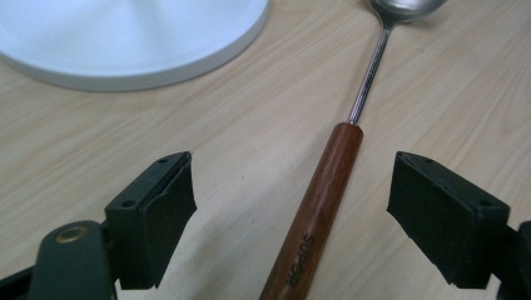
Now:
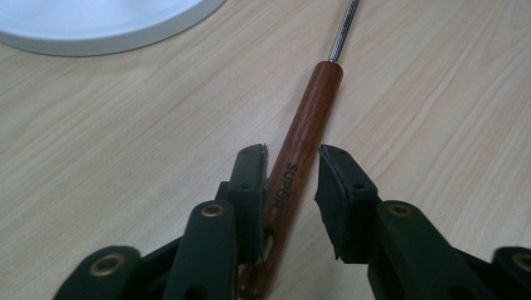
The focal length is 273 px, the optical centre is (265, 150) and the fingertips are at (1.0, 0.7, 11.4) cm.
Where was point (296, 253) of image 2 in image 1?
out of view
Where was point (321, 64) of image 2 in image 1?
[341, 125]
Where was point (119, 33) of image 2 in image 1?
[139, 73]
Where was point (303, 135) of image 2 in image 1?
[321, 202]
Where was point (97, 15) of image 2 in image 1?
[118, 52]
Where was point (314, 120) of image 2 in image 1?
[334, 187]
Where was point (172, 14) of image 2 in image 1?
[194, 58]
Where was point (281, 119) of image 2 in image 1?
[296, 178]
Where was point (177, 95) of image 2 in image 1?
[190, 142]
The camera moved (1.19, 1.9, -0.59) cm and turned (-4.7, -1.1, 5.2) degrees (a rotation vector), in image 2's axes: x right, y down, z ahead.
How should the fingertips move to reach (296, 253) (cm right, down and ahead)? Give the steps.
Match in image 1: out of view, so can't triangulate
Depth ~ 12.7 cm
Right of the camera = (x - centre x) * depth / focal length = (296 - 265) * 12.7 / 273 = 1.4 cm
Down from the camera = (y - centre y) * depth / focal length = (253 - 150) * 12.7 / 273 = 4.8 cm
Offset = (right, down, depth) - fingertips = (1.4, 4.8, 12.7) - (1.0, 0.7, 11.4) = (0.4, 4.1, 1.3) cm
Would the fingertips close on that exact spot? no
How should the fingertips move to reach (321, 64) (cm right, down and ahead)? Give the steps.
Match in image 1: (341, 125)
Lens distortion: small
Without the rotation = (341, 125) rotated by (4.7, 1.1, -5.2) degrees = (344, 95)
Shift in y = 95 - 64 = 31 px
Pixels from centre = 95 - 150 = -55 px
Depth = (focal length * move down - pixels from centre * move ahead) / shift = (273 * 1.9 - (-55) * (-0.59)) / 31 = (518.7 - 32.45) / 31 = 486.25 / 31 = 15.7 cm
Right of the camera = (x - centre x) * depth / focal length = (321 - 265) * 15.7 / 273 = 3.2 cm
Down from the camera = (y - centre y) * depth / focal length = (64 - 150) * 15.7 / 273 = -4.9 cm
Offset = (right, down, depth) - fingertips = (3.2, -4.9, 15.7) - (1.0, 0.7, 11.4) = (2.2, -5.6, 4.3) cm
Would the fingertips close on that exact spot? no
